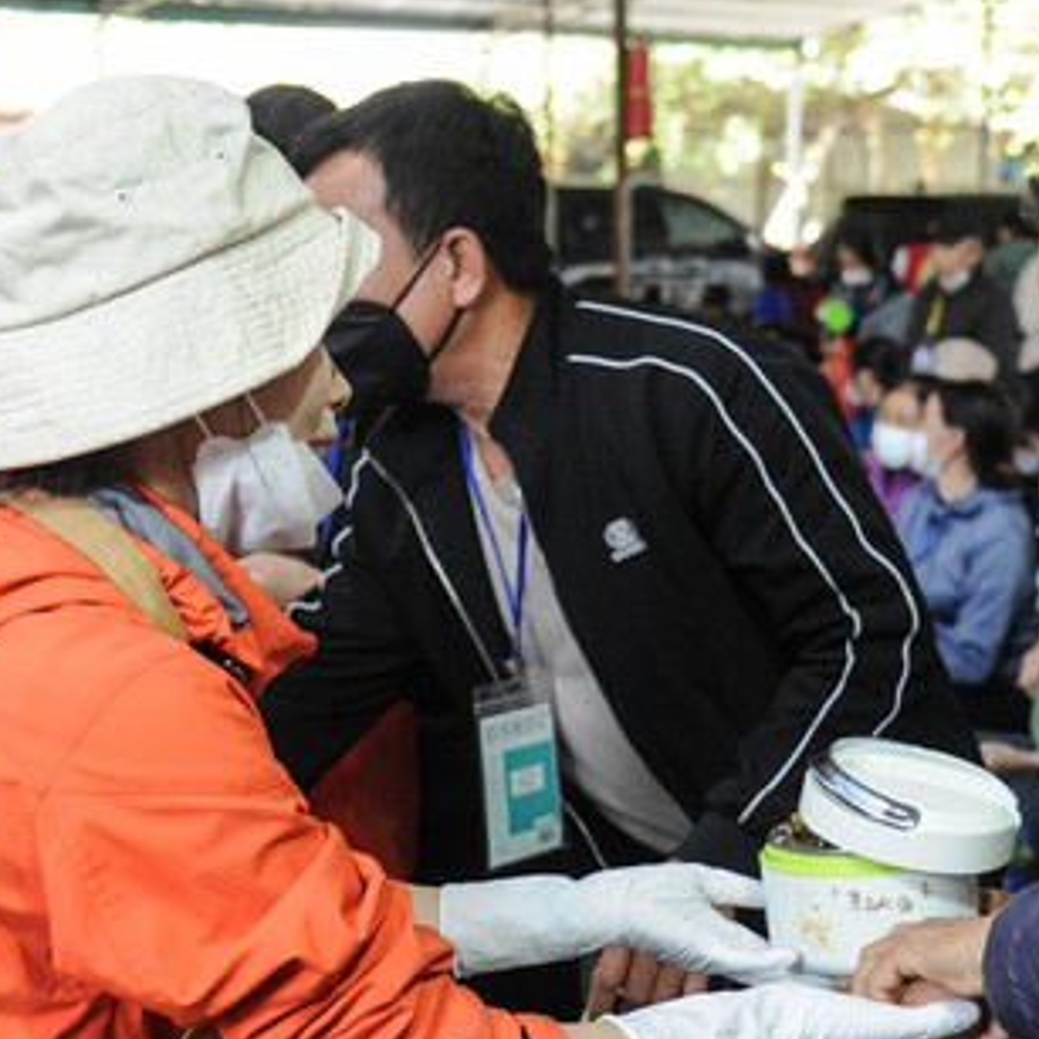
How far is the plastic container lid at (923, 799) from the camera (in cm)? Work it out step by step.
Edge pixels: (802, 785), (1020, 833)
Physical size: about 17.9 cm
Size in pixels = sqrt((1020 - 802)^2 + (833 - 785)^2) = 223 px
Focal length: about 2170 px
Distance from the camera = focal length * physical size / size in pixels = 2170 * 17.9 / 223 = 174.2 cm
